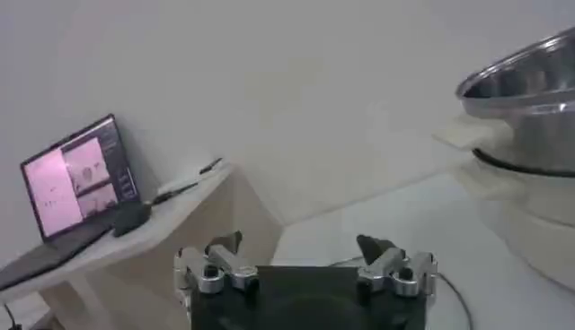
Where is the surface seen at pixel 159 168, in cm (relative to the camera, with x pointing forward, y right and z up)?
(79.6, -34.0, -0.7)

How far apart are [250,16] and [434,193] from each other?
0.54 metres

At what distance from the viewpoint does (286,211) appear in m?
0.76

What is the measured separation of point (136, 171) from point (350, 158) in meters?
0.57

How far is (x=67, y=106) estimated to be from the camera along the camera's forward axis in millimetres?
798

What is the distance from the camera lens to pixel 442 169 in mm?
652

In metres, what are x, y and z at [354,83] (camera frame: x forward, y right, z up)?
(0.641, 0.149, 0.177)

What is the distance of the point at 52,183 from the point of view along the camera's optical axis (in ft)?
2.68

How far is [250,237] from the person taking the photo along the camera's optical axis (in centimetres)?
80.6

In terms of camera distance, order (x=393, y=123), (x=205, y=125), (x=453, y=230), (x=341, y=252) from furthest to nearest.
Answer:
(x=205, y=125) → (x=393, y=123) → (x=341, y=252) → (x=453, y=230)

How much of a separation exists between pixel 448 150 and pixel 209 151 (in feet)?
1.83

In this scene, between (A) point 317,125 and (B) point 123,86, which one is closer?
(A) point 317,125

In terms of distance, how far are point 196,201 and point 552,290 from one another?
1.660ft

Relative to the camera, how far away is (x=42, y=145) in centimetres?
85.0

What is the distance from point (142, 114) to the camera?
29.96 inches

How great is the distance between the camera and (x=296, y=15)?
62.5 centimetres

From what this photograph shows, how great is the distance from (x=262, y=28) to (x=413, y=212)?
19.50 inches

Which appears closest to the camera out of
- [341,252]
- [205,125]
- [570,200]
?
[570,200]

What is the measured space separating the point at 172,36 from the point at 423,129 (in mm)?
608

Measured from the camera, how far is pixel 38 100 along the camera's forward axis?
81.2cm

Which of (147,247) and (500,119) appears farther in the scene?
(147,247)

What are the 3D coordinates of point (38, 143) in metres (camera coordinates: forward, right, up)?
(0.851, -0.717, 0.065)

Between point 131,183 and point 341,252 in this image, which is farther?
point 131,183
